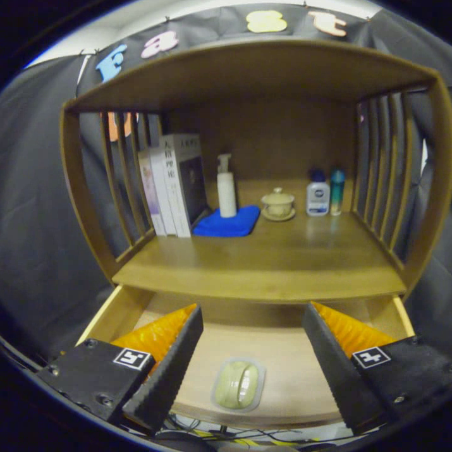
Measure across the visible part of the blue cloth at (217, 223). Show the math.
Physical span: about 14.8 cm
Edge pixels: (196, 225), (256, 220)
Span in pixels = sqrt((256 - 196)^2 + (225 - 220)^2) = 60 px
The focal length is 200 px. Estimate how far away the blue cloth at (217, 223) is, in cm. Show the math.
Depth = focal length * physical span / span in pixels = 200 * 14.8 / 60 = 49.3 cm
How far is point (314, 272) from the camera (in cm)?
32.3
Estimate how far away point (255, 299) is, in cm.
27.8
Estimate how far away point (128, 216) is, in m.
0.384
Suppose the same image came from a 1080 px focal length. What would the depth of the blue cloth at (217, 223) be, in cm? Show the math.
Depth = focal length * physical span / span in pixels = 1080 * 14.8 / 60 = 266.4 cm
